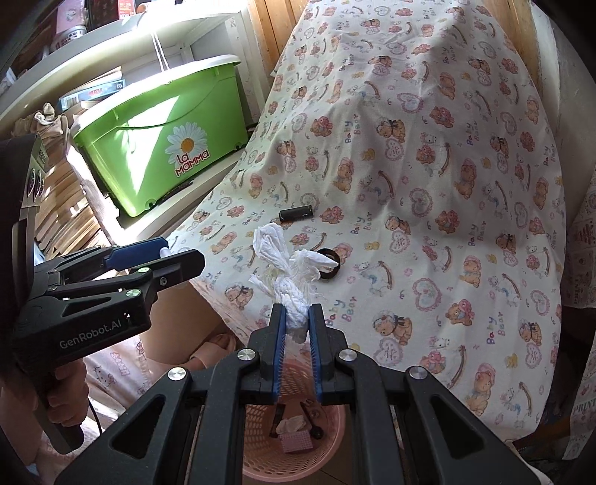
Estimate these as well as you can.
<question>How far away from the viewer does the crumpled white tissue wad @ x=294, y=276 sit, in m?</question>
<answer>It's roughly 0.138 m from the lens.</answer>
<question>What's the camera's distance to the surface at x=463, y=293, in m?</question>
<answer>Estimated at 0.187 m.</answer>
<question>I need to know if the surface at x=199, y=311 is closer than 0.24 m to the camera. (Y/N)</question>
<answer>N</answer>
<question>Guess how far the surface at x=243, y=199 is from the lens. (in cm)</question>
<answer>That's 40.0 cm.</answer>
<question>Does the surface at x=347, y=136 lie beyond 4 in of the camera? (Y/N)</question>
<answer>Y</answer>
